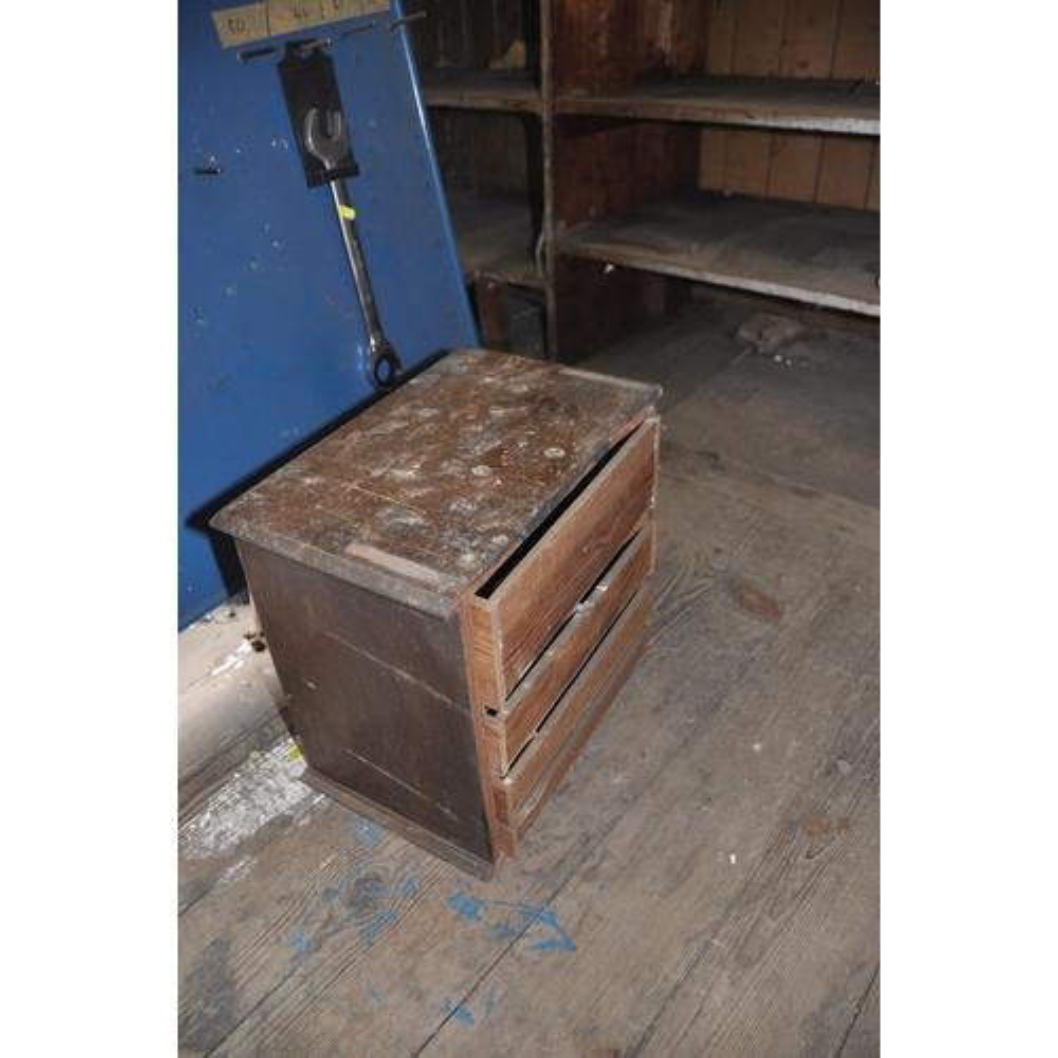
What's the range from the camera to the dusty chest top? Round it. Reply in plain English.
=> About 1.2 meters.
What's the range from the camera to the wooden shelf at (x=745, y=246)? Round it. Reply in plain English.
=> About 2.1 meters.
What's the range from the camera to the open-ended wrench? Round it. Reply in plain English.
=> About 1.7 meters.
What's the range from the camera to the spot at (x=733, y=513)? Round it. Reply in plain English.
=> About 1.9 meters.
